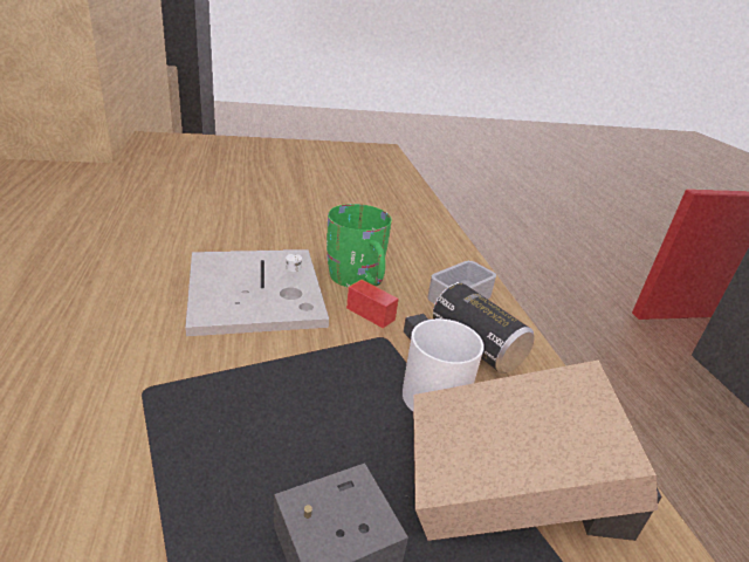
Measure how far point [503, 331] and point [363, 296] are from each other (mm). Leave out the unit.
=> 192
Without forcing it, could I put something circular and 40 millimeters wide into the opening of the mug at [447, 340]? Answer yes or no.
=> yes
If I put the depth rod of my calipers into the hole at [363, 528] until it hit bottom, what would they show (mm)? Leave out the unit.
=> 7
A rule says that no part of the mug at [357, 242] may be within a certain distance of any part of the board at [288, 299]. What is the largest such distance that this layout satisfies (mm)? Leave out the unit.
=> 22
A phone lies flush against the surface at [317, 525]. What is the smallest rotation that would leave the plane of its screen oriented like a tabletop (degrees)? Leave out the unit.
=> 0
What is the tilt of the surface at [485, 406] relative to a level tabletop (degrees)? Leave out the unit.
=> 23
